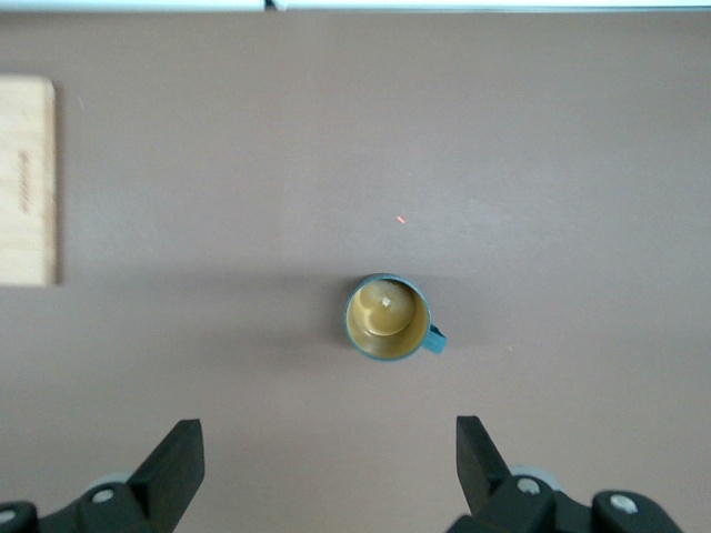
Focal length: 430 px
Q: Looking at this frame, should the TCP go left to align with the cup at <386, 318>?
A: No.
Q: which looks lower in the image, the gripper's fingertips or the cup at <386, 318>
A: In the image, the gripper's fingertips appear lower than the cup at <386, 318>.
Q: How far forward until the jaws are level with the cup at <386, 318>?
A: Something like 32 cm.
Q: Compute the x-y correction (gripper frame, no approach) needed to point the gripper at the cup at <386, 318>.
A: You'd move 5 cm to the right and 3 cm down.
